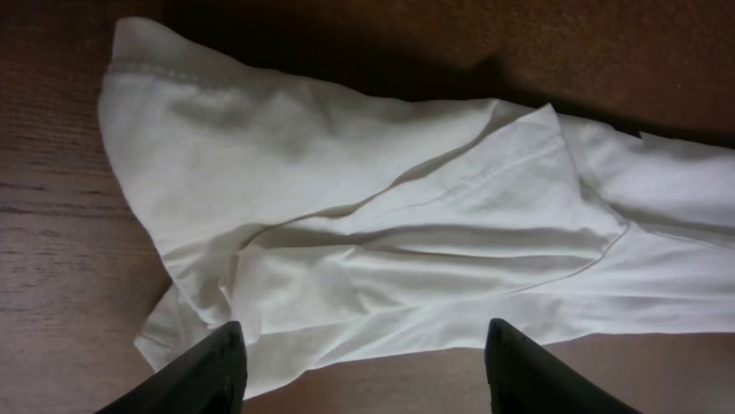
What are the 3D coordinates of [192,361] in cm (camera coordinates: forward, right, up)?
(7.2, -3.4, -3.0)

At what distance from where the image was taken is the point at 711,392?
363 mm

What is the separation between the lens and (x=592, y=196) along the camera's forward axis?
7.59 inches

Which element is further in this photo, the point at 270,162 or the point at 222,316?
the point at 222,316

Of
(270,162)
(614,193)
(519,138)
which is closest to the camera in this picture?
(270,162)

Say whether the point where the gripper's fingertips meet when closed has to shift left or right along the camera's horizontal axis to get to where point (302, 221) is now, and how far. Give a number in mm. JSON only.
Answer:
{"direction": "left", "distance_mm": 28}

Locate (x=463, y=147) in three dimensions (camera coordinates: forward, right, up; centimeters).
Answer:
(16.2, 4.1, 2.6)

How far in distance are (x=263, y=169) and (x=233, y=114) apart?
22 mm

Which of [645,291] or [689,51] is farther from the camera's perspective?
[645,291]

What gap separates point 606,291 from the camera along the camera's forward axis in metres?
0.24

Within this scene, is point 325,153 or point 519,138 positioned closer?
point 325,153

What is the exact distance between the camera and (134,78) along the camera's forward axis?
0.389ft

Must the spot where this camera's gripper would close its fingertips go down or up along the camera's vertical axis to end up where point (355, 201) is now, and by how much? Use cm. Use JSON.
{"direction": "up", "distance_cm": 3.7}

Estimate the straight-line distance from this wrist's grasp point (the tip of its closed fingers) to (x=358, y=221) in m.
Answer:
0.08

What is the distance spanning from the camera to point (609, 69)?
0.18 meters

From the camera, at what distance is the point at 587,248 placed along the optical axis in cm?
20.3

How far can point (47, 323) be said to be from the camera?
7.01 inches

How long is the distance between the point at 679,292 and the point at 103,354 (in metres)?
0.36

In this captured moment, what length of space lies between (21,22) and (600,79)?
233 mm

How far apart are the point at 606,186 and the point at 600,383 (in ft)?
0.69

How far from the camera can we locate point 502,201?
0.18 m

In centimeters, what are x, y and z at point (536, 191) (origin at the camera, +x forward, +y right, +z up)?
(17.7, 8.0, 0.8)

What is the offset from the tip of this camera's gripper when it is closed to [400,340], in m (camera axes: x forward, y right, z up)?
(0.121, 0.019, -0.043)

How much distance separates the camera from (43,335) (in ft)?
0.59

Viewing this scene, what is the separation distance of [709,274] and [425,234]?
21.7 cm

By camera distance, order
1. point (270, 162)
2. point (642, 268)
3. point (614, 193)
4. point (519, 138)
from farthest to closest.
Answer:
point (642, 268), point (614, 193), point (519, 138), point (270, 162)

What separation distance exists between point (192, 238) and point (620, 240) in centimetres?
22.5
